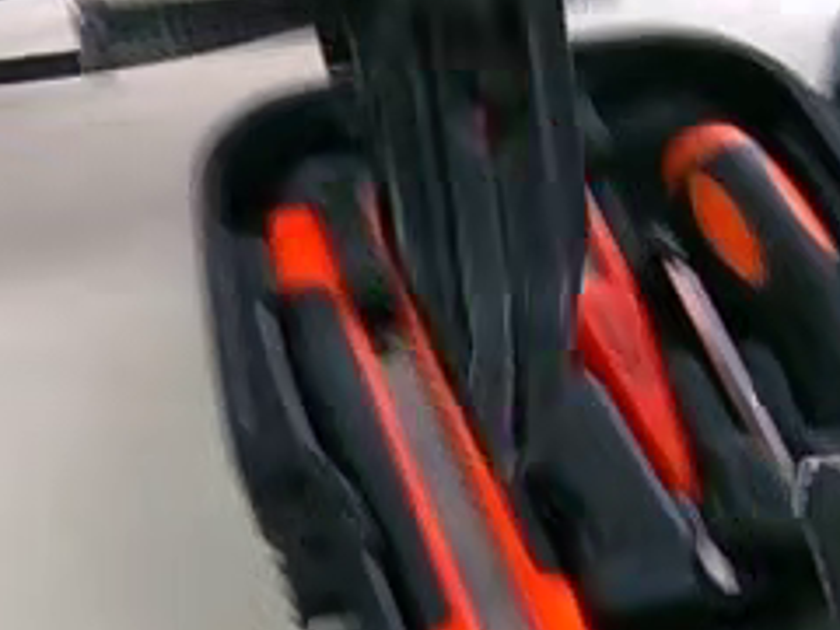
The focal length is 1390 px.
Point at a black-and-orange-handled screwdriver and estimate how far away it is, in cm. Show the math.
Location: (768, 253)
Edges: (736, 316), (839, 250)
Size in the image = sqrt((839 - 736)^2 + (316 - 250)^2) = 122 px
Actual size: about 2.3 cm
Distance = focal length * actual size / size in the image = 1390 * 2.3 / 122 = 26.2 cm
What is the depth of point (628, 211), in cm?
29.5
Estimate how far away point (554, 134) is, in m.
0.22
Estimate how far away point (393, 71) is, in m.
0.22
